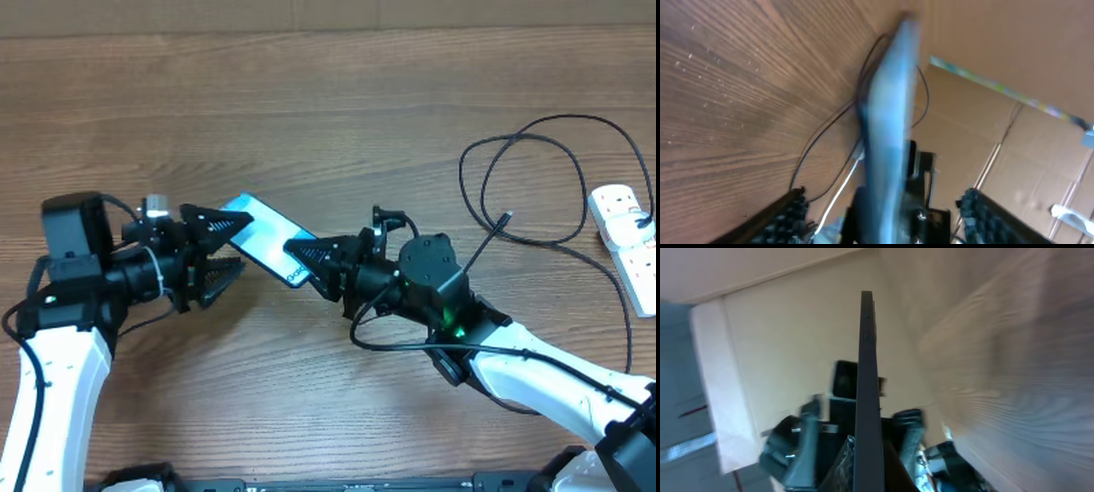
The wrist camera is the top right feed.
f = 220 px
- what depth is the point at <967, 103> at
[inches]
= 40.5
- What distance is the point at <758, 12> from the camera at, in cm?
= 21.2
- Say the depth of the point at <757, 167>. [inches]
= 12.6
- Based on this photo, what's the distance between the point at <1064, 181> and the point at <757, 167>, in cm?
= 113.3
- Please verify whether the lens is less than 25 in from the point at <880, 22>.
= Yes
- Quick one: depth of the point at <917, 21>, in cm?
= 63.0
